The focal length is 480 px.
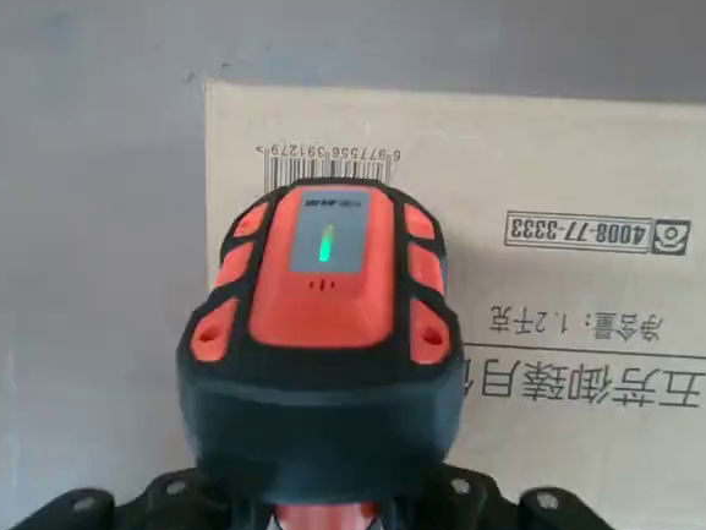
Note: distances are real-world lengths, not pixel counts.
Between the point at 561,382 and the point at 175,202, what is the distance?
36.7 cm

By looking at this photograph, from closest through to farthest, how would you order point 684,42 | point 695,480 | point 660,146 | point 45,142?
1. point 660,146
2. point 695,480
3. point 684,42
4. point 45,142

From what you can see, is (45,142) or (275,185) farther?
(45,142)

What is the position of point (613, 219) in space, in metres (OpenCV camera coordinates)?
(0.110, -0.019, 0.196)

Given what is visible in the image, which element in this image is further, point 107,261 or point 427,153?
point 107,261

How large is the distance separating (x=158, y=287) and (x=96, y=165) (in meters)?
0.125

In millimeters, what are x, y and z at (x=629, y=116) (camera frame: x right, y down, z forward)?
(112, -60, 189)

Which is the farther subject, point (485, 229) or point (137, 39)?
point (137, 39)

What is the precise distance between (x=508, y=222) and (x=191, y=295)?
1.141 ft

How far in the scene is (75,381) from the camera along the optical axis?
48.9 cm

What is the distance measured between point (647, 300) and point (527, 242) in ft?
0.197

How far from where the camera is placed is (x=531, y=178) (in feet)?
0.637

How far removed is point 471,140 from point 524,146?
22 millimetres

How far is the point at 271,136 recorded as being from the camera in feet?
0.650

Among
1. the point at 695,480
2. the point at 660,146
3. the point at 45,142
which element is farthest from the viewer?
the point at 45,142

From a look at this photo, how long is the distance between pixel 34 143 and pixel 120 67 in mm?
110

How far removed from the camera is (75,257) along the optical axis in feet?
1.518

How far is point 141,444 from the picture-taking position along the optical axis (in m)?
0.499

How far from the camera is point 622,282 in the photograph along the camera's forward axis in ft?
0.658

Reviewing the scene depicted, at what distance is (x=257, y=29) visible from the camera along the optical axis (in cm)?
41.3

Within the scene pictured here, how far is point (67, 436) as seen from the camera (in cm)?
50.3

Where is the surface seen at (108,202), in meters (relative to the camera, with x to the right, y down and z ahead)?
(-0.230, -0.059, 0.450)

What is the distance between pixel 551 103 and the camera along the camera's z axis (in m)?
0.190
